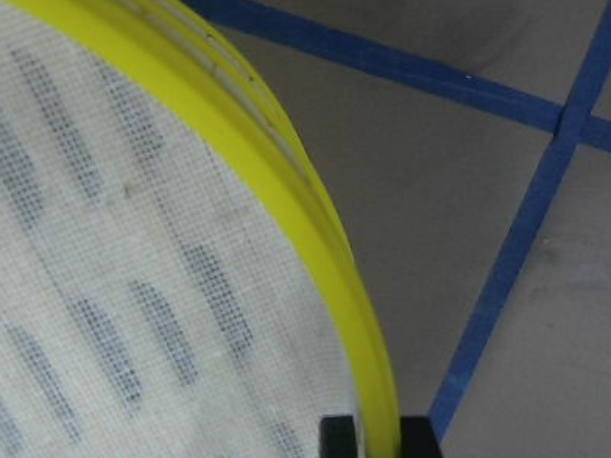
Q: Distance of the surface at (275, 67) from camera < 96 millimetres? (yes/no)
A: No.
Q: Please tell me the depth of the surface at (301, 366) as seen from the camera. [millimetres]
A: Roughly 158 millimetres.
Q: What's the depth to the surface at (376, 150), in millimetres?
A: Roughly 237 millimetres.
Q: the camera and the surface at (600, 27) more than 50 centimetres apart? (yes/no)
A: No.
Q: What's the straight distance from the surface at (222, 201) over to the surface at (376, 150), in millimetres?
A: Roughly 101 millimetres.
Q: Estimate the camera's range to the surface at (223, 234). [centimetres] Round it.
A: Roughly 15 centimetres.
